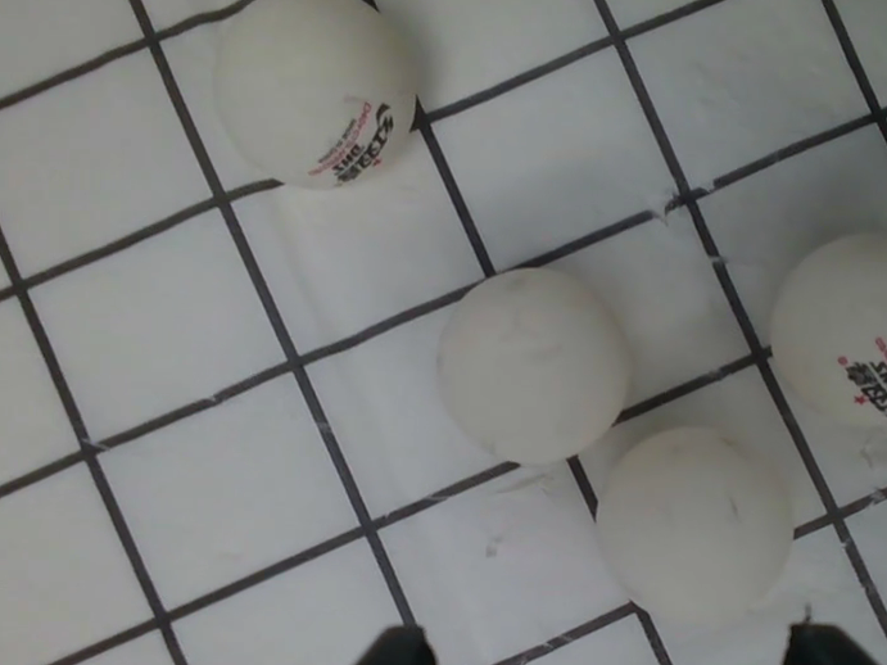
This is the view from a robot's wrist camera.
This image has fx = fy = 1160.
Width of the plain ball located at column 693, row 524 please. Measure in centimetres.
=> About 3.7 centimetres
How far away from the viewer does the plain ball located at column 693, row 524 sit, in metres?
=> About 0.221 metres
